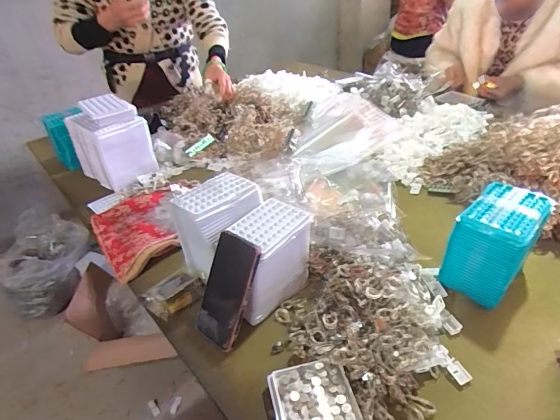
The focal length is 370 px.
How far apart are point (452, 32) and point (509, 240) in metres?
1.117

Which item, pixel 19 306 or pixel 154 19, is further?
pixel 19 306

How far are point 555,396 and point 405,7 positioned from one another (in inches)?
98.35

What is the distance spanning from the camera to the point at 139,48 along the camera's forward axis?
131.1 cm

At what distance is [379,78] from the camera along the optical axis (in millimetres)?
1081

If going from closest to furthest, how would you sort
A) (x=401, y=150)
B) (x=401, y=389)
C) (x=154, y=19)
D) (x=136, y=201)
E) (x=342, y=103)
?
(x=401, y=389), (x=136, y=201), (x=401, y=150), (x=342, y=103), (x=154, y=19)

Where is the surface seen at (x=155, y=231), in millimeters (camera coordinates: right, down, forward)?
(-259, 46, 768)

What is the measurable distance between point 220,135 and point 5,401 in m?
1.146

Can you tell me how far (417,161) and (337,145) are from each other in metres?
0.198

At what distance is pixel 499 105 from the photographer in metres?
1.214

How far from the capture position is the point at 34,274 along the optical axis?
1.445m

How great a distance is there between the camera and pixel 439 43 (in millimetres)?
1402

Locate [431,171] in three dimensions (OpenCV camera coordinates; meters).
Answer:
(0.357, -0.090, 0.871)

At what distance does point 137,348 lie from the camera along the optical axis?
1121 mm

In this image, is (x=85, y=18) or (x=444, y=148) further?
(x=85, y=18)

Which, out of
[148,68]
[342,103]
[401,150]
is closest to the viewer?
[401,150]

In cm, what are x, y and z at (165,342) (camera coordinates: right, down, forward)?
(-35.3, 41.0, 113.4)

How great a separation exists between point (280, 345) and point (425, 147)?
2.211ft

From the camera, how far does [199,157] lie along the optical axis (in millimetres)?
1004

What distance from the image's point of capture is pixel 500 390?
18.58 inches

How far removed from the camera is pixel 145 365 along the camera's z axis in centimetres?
130.4

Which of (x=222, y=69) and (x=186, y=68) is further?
(x=186, y=68)

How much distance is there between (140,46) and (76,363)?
3.834ft
